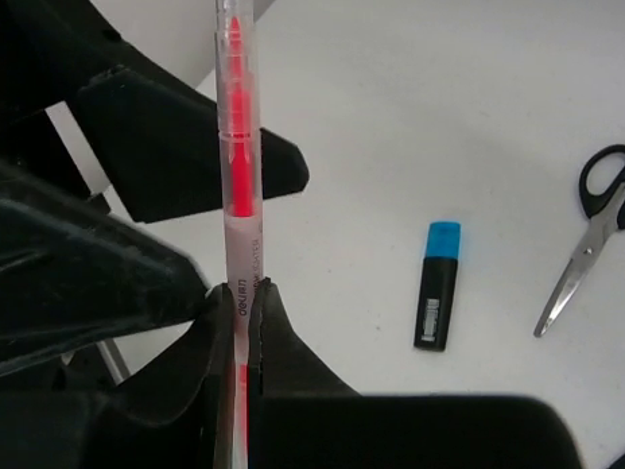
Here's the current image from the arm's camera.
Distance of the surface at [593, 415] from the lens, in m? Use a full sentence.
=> The camera sees the surface at [593, 415] at a depth of 0.349 metres.
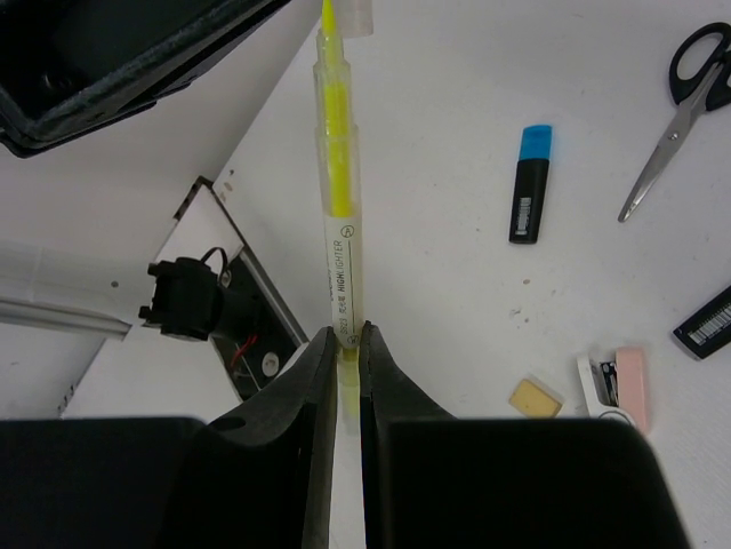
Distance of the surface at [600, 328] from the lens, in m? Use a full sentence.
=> The camera sees the surface at [600, 328] at a depth of 0.334 metres.
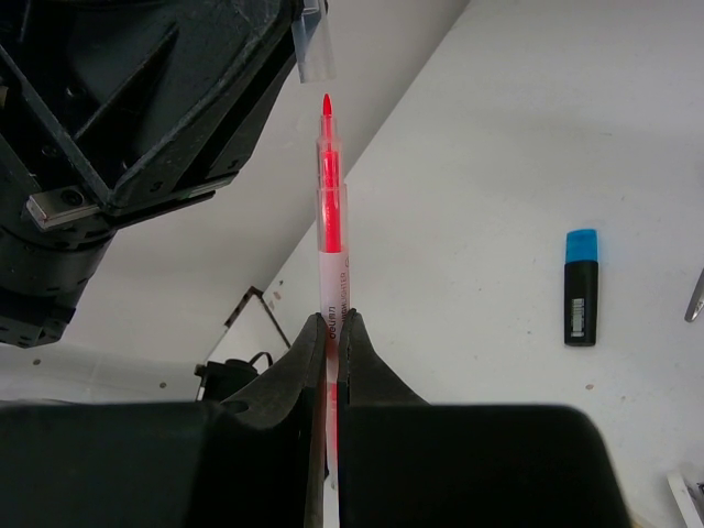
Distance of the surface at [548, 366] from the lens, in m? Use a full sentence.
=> The camera sees the surface at [548, 366] at a depth of 0.367 metres.
